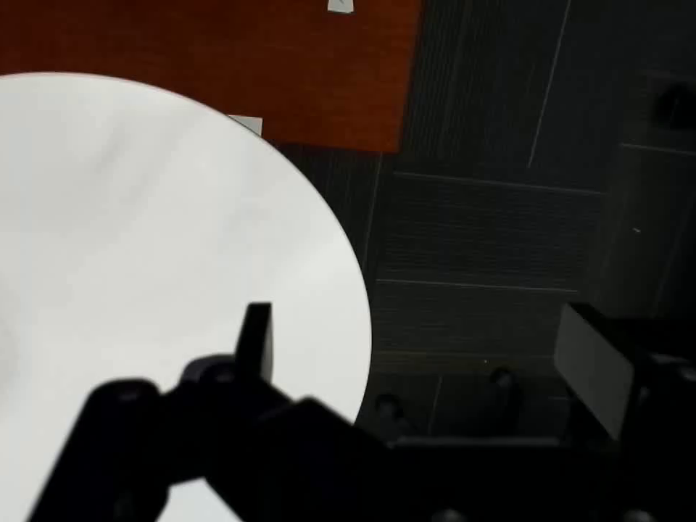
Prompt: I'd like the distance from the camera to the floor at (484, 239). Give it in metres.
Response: ~1.87m

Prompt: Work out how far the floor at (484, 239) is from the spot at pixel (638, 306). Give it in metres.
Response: ~0.73m

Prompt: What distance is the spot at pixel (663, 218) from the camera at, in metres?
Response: ~2.01m

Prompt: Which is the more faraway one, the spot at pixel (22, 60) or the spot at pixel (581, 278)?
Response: The spot at pixel (581, 278)

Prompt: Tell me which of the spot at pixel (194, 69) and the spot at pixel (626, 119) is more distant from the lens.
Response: The spot at pixel (626, 119)

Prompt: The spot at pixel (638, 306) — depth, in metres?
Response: ~2.12m

